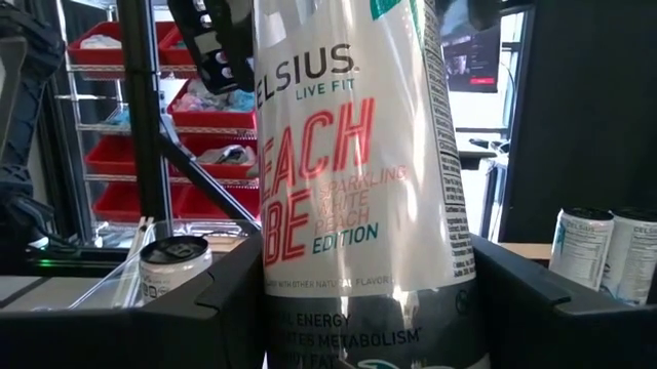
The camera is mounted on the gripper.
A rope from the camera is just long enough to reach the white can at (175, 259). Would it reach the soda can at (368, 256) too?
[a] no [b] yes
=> b
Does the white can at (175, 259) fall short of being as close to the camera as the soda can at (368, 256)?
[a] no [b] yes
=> b
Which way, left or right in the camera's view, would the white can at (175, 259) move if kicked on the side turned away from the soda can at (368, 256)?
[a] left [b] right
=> b
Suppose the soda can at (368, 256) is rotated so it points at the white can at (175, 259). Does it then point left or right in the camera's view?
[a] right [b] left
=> b
